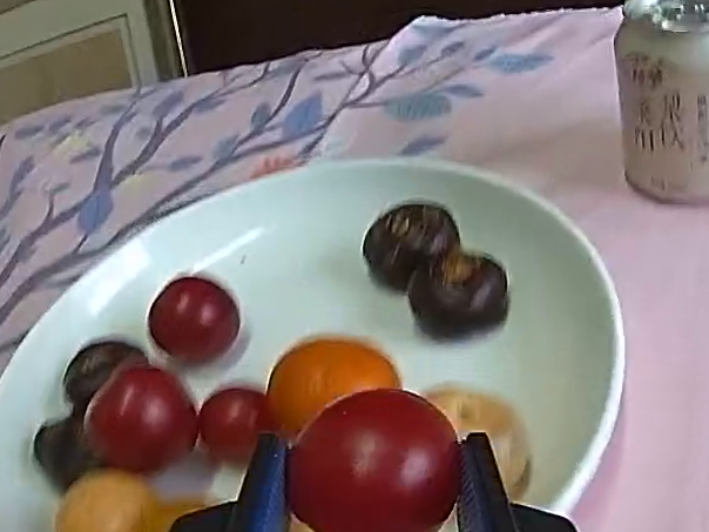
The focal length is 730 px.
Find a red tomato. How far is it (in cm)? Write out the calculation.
Location: (373, 476)
Edges: (314, 419), (441, 524)
Size in pixels = √((441 - 314)² + (524 - 419)²) = 165 px
Physical size ≈ 2.8 cm
Distance = focal length · physical size / size in pixels = 730 · 2.8 / 165 = 12.4 cm
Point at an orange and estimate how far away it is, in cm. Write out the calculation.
Location: (322, 370)
Edges: (269, 402), (379, 350)
Size in pixels = √((379 - 269)² + (402 - 350)²) = 122 px
Physical size ≈ 4.2 cm
Distance = focal length · physical size / size in pixels = 730 · 4.2 / 122 = 25.1 cm
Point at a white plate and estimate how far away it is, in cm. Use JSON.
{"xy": [283, 237], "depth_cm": 36.3}
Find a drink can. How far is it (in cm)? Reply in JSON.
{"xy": [680, 46], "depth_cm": 28.2}
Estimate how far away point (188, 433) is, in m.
0.243
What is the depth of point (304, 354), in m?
0.245
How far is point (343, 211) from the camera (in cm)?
35.8
